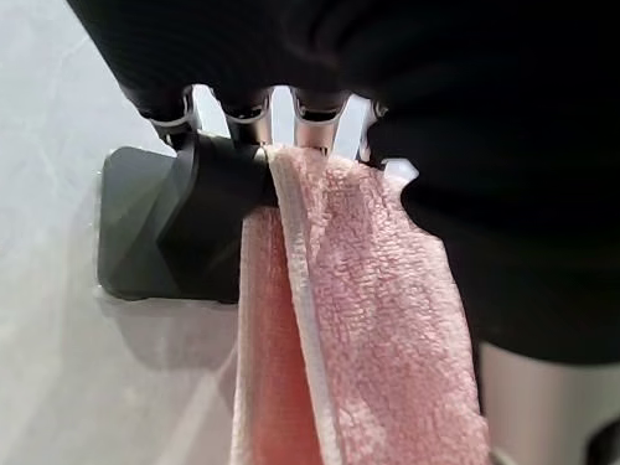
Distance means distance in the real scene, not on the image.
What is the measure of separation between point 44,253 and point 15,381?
5.7cm

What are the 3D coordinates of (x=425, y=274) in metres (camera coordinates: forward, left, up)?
(0.166, -0.049, -0.018)

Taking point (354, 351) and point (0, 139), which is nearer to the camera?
point (354, 351)

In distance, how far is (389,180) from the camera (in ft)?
0.573

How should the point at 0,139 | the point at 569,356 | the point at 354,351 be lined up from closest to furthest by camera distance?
the point at 569,356 < the point at 354,351 < the point at 0,139

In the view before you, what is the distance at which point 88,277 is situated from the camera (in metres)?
0.179

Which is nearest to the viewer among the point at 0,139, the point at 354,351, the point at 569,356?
the point at 569,356

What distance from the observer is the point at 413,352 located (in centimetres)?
15.2

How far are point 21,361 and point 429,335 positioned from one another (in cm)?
17.2

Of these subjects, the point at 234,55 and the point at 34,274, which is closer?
the point at 234,55

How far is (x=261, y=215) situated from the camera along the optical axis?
0.163 m

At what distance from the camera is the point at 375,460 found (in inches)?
5.31

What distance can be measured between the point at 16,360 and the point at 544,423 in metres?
0.189

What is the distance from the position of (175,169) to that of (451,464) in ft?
0.516

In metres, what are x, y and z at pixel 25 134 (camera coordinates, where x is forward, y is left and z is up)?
(0.184, 0.138, 0.048)

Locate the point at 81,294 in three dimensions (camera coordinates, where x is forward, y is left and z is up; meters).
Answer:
(0.175, 0.108, -0.029)

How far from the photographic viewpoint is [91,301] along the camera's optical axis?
17.6 centimetres

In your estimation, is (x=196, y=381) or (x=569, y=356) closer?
(x=569, y=356)

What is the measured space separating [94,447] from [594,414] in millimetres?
180

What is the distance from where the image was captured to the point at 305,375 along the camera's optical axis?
0.483ft

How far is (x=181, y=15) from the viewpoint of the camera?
0.068 metres

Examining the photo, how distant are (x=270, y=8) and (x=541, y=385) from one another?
0.078 m

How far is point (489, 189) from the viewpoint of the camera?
0.056 meters
